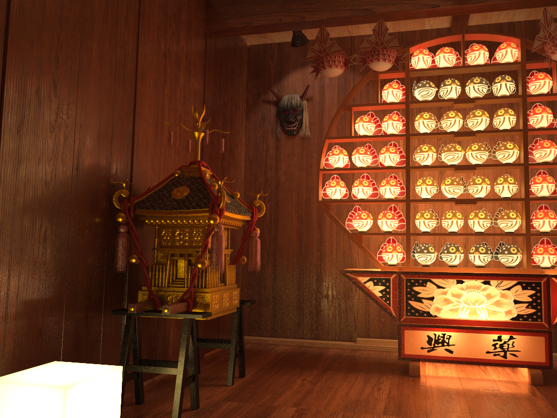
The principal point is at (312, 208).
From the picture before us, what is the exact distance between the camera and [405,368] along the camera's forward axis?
3.08m

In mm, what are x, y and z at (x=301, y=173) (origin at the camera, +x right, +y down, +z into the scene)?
(-92, -296, 4000)

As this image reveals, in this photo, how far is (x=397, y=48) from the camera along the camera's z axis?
2970 millimetres

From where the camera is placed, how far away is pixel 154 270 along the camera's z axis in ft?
7.80

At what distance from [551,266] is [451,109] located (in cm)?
140

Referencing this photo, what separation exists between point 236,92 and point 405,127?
1.50 metres

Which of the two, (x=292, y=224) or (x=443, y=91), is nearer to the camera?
(x=443, y=91)

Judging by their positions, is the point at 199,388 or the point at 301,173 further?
the point at 301,173

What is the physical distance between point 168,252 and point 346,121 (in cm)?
209

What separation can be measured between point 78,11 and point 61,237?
3.29ft

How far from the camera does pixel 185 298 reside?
7.41 feet

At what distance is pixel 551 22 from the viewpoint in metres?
2.80

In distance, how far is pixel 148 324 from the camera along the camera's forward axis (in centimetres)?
266

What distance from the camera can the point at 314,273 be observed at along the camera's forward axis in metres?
3.90

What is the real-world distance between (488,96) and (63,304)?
3.21m

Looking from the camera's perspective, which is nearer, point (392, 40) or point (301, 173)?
point (392, 40)

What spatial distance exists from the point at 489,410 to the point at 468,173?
192cm

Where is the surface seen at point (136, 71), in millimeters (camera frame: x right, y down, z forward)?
(-935, -732, 2562)

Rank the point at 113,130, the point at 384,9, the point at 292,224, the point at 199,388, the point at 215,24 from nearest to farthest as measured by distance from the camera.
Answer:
the point at 113,130
the point at 199,388
the point at 384,9
the point at 215,24
the point at 292,224

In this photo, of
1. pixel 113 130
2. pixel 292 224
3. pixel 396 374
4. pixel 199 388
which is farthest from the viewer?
pixel 292 224

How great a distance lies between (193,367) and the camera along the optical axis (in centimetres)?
219

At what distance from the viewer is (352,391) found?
8.36 ft

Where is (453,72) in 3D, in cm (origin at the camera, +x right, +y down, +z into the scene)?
(96, -92, 324)
